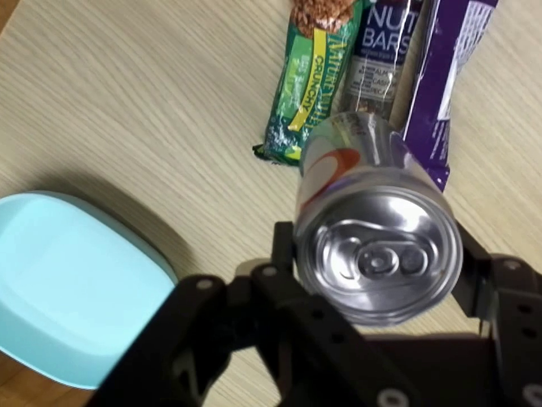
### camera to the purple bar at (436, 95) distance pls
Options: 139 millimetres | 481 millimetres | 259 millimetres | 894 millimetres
259 millimetres

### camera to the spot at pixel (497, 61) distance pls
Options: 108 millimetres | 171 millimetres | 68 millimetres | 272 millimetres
272 millimetres

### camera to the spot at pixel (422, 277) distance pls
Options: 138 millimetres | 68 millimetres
138 millimetres

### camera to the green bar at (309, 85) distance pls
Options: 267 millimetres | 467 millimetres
267 millimetres

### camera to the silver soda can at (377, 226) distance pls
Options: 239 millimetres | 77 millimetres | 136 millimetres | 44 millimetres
136 millimetres

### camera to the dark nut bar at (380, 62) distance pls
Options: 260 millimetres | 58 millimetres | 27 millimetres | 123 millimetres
260 millimetres

